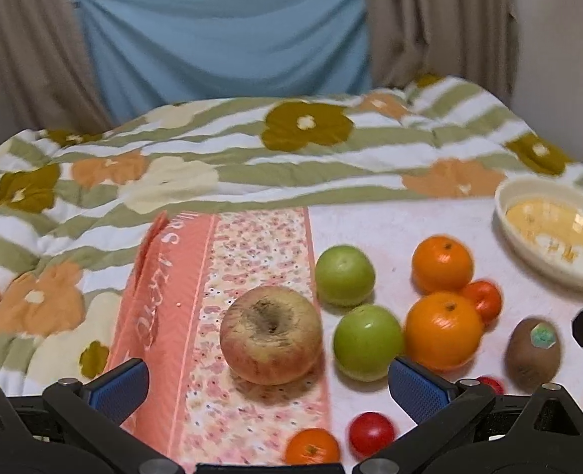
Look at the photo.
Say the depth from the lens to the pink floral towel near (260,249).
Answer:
approximately 39.7 cm
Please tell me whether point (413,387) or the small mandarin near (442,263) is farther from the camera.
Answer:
the small mandarin near (442,263)
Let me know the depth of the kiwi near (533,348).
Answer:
approximately 22.5 cm
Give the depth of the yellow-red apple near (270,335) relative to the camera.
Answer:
approximately 23.6 cm
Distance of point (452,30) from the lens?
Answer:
approximately 115.9 cm
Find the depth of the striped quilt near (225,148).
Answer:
approximately 100.4 cm
